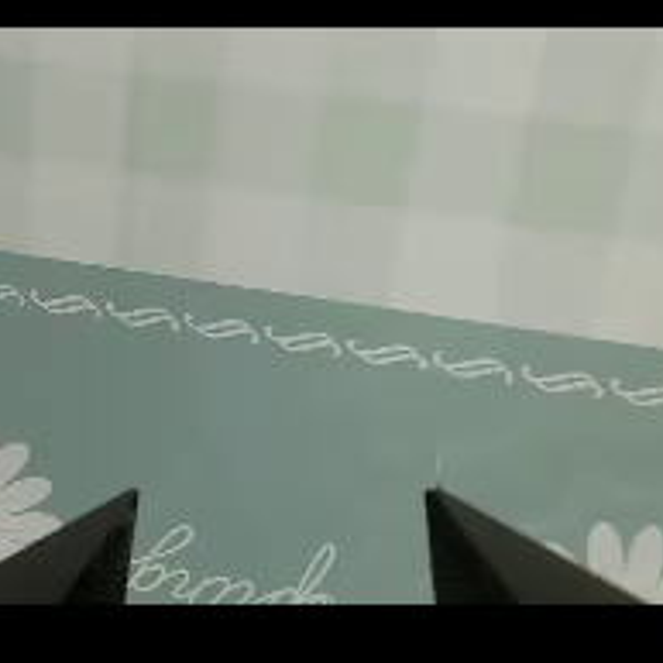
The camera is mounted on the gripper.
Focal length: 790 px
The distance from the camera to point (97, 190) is 33.3 centimetres.
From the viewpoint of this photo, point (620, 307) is 32.1 centimetres away.
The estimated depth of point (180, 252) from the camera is 33.3 centimetres.
